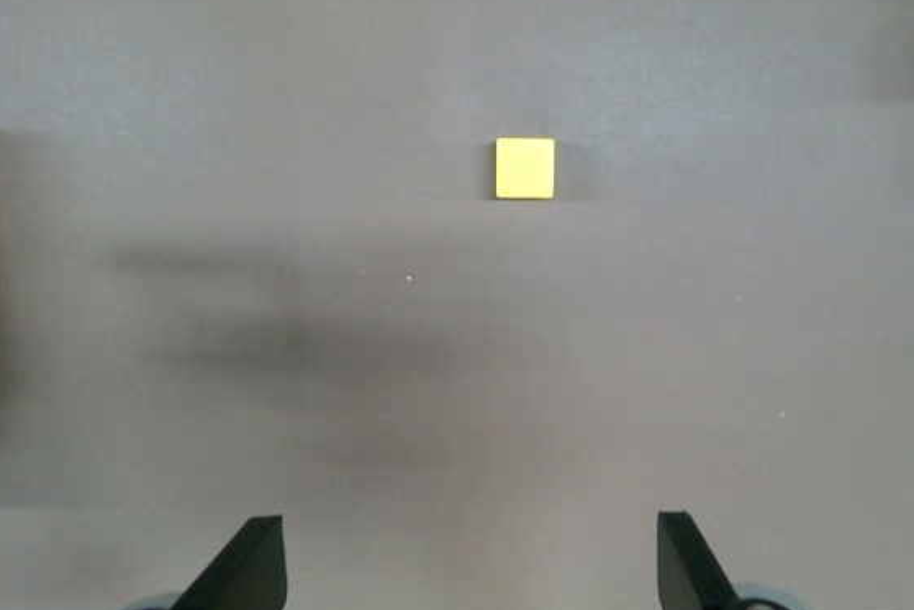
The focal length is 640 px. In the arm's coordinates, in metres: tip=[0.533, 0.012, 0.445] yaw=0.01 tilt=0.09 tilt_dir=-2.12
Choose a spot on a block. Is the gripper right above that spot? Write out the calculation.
Block: at (523, 168)
Spot straight below the gripper: (519, 267)
Error right in the image ≈ 0.005 m
Error up in the image ≈ 0.093 m
Image right, in the arm's axes = (cos(yaw), sin(yaw)) = (cos(0.01), sin(0.01)) = (1.000, 0.010)
Image up, in the arm's axes = (-sin(yaw), cos(yaw)) = (-0.010, 1.000)
Move = error right * image right + error up * image up = 0.005 * (1.000, 0.010) + 0.093 * (-0.010, 1.000) = (0.004, 0.093) m
Goal = tip + move = (0.533, 0.012) + (0.004, 0.093) = (0.537, 0.105) m
Distance to move = sqrt(0.004^2 + 0.093^2) = 0.093 m
Lined up (within 0.02 m)? 0.093 >= 0.02, so no
